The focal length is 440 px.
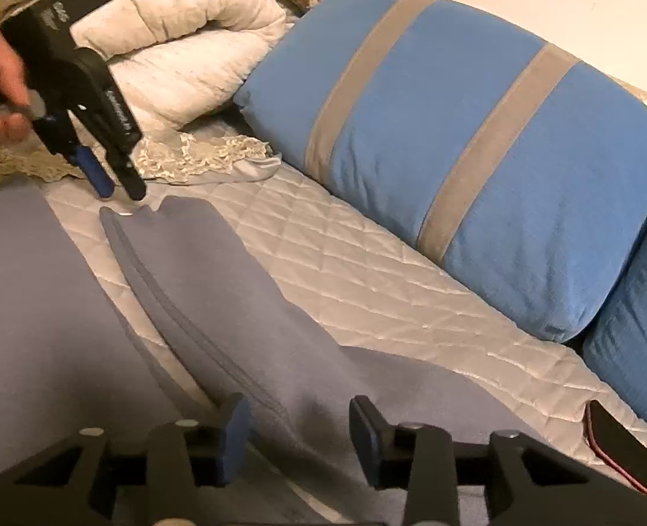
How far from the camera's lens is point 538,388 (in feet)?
1.078

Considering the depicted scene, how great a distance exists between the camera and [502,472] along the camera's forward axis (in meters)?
0.066

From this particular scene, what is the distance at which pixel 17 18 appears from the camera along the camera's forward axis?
0.195 metres

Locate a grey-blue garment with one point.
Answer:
(10, 326)

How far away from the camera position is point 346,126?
1.861 ft

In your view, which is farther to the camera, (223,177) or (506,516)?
(223,177)

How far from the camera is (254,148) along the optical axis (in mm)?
624

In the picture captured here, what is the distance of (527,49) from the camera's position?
0.469 meters

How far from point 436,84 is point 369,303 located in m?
0.312

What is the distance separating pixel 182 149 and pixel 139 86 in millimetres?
120

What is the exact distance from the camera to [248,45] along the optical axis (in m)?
0.619

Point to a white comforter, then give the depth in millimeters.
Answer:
(187,43), 572 millimeters

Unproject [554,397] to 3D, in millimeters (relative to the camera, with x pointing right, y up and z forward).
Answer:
(201, -111, 324)

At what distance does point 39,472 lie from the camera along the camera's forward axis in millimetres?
60

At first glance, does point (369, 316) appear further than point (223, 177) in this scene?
No

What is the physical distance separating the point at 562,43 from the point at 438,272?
65.3 centimetres

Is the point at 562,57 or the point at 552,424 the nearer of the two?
the point at 552,424

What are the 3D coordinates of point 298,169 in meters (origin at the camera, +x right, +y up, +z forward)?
(-0.037, 0.141, 0.648)

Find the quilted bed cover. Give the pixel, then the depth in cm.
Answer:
(363, 279), 42.1 cm

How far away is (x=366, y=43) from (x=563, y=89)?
28.0 cm
